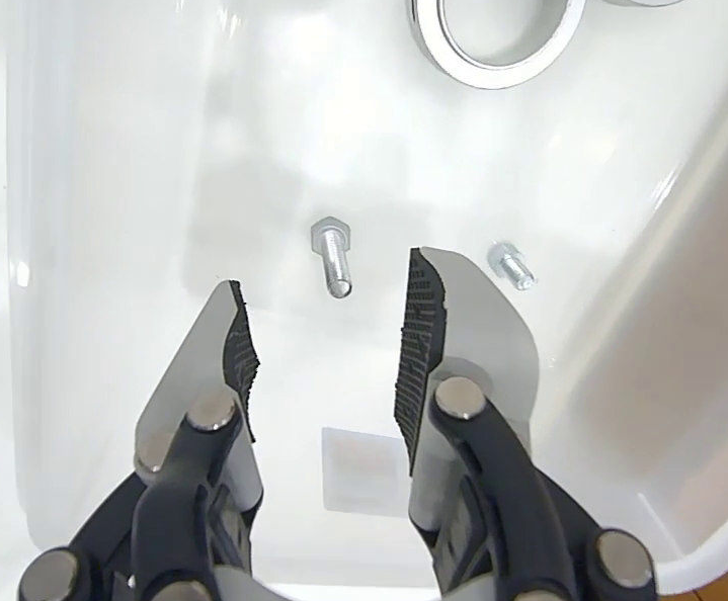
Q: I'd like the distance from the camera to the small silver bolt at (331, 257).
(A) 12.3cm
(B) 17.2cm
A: B
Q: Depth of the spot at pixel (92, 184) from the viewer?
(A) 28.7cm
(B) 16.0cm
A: B
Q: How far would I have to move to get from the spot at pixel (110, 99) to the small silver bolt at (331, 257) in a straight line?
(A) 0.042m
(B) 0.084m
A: B
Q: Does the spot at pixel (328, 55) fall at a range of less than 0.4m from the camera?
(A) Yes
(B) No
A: A
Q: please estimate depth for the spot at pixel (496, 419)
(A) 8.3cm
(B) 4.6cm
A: A
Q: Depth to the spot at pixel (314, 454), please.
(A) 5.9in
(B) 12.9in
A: A
